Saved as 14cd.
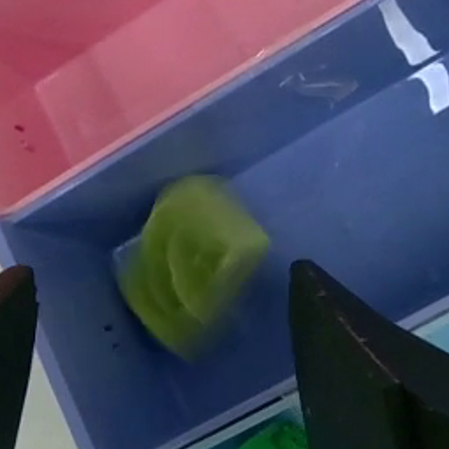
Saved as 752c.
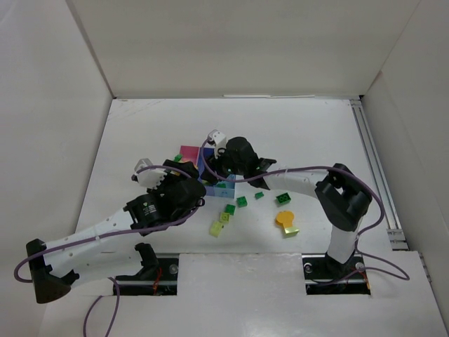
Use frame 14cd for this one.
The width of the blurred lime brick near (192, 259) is 0.037 metres.
